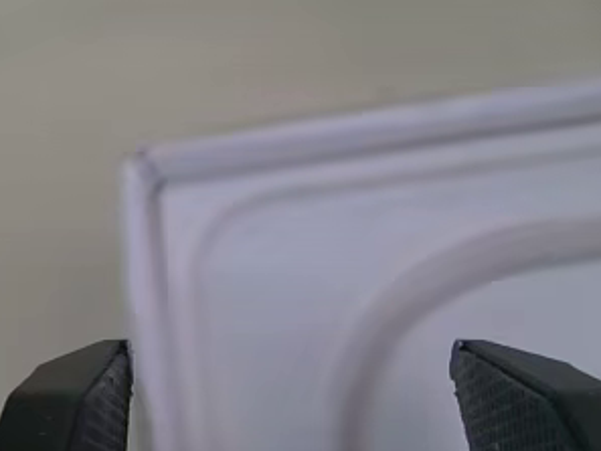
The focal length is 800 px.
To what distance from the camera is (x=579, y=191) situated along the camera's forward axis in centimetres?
13.3

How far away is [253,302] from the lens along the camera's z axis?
0.393 feet

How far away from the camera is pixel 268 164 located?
0.13m

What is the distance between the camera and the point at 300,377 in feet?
0.38

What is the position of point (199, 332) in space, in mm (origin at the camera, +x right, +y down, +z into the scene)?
(-15, 16, 117)

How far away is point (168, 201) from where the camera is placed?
0.417ft

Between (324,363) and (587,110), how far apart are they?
0.201ft

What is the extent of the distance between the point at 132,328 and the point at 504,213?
62mm

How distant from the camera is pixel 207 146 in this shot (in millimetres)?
127

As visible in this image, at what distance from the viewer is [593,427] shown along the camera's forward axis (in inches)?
2.84

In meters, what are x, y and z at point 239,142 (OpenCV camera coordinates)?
(-0.010, -0.013, 0.128)

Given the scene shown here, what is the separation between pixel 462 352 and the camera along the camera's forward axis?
0.10 meters

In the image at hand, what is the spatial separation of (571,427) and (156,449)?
0.192 ft

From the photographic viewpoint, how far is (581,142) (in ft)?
0.45

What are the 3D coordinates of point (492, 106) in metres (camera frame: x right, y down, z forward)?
(0.031, -0.019, 0.135)
